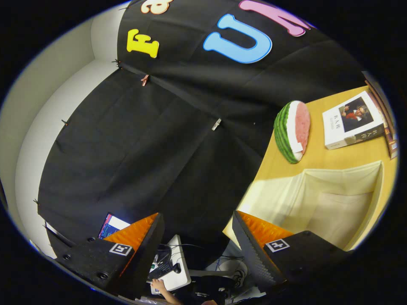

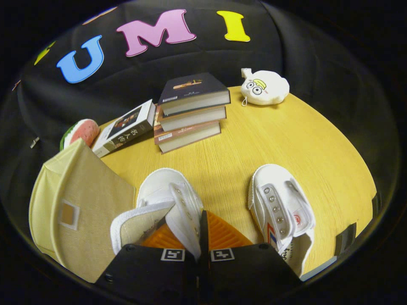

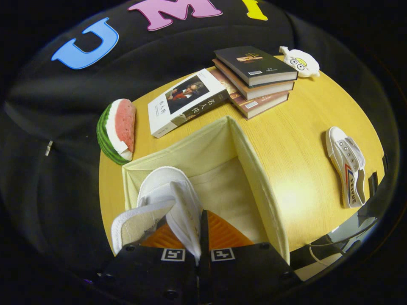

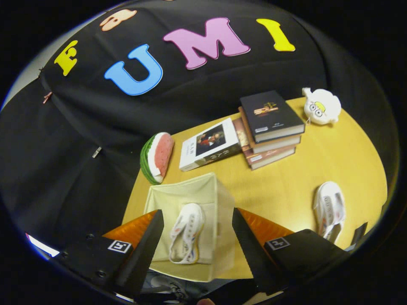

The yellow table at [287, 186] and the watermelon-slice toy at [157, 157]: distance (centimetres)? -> approx 56.0cm
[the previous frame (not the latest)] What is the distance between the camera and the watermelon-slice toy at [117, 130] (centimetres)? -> That's 42.5cm.
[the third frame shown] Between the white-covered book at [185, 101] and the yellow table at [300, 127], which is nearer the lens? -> The yellow table is closer to the camera.
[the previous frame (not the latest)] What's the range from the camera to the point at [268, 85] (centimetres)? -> Depth: 29.1cm.
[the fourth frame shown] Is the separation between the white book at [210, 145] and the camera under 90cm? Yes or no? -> Yes.
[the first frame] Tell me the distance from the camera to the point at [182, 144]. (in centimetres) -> It's 100.4cm away.
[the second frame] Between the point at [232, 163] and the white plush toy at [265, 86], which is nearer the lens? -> The point at [232, 163], I think.
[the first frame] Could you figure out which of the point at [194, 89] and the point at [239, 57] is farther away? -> The point at [194, 89] is further away.
